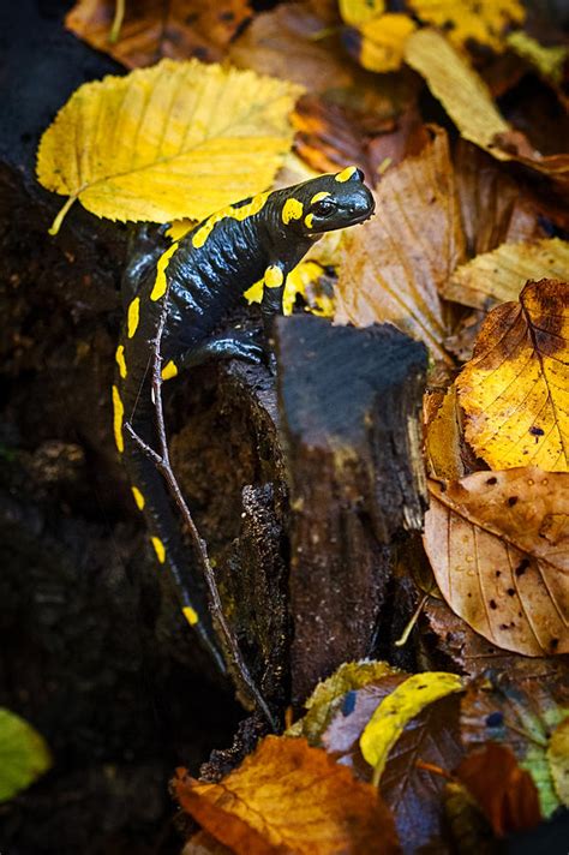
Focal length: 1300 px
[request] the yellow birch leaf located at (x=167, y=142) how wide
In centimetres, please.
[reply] About 4.3cm
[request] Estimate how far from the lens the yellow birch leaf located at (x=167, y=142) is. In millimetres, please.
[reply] About 373mm
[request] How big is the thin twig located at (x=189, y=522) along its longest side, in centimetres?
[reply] About 10.2cm
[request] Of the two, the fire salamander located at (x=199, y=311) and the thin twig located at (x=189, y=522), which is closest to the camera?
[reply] The thin twig
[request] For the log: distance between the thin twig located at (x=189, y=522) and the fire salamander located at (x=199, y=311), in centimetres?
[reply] About 8.4cm
